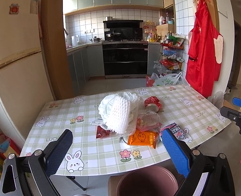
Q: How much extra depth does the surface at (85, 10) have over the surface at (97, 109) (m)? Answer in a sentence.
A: Subtracting the depth of the surface at (97, 109) from that of the surface at (85, 10) gives 1.219 meters.
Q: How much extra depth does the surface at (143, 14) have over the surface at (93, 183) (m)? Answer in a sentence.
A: Subtracting the depth of the surface at (93, 183) from that of the surface at (143, 14) gives 1.462 meters.
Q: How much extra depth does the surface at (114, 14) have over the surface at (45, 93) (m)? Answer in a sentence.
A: Subtracting the depth of the surface at (45, 93) from that of the surface at (114, 14) gives 1.364 meters.
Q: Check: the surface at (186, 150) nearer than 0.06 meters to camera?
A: nope
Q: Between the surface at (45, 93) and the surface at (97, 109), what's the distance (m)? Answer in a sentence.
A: The distance of the surface at (45, 93) from the surface at (97, 109) is about 0.492 meters.
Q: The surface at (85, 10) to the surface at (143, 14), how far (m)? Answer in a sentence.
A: The Euclidean distance from the surface at (85, 10) to the surface at (143, 14) measures 1.392 meters.
